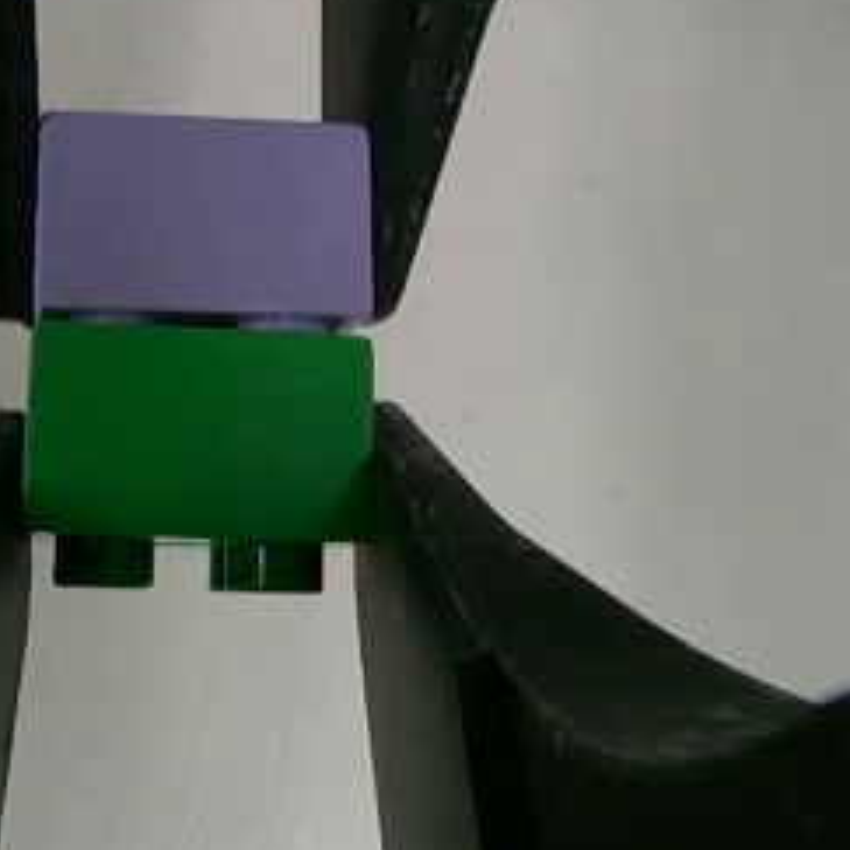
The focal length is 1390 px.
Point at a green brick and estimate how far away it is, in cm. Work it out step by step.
Pixel: (187, 431)
Edge pixels: (31, 425), (373, 443)
Apparent size = sqrt((373 - 31)^2 + (443 - 425)^2) = 342 px
Physical size ≈ 3.1 cm
Distance from the camera = focal length * physical size / apparent size = 1390 * 3.1 / 342 = 12.6 cm
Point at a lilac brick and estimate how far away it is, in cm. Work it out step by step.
Pixel: (180, 218)
Edge pixels: (41, 212), (369, 221)
Apparent size = sqrt((369 - 41)^2 + (221 - 212)^2) = 328 px
Physical size ≈ 3.1 cm
Distance from the camera = focal length * physical size / apparent size = 1390 * 3.1 / 328 = 13.1 cm
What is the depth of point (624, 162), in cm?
40.1
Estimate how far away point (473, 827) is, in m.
0.07
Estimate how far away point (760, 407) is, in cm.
37.7
